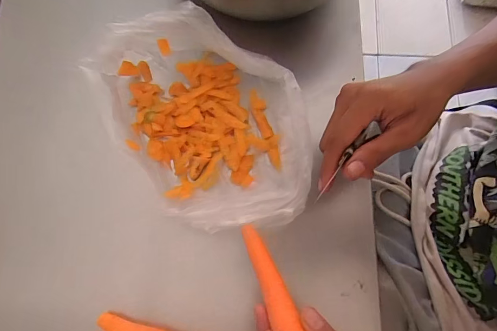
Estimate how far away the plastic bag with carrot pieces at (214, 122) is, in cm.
36.7
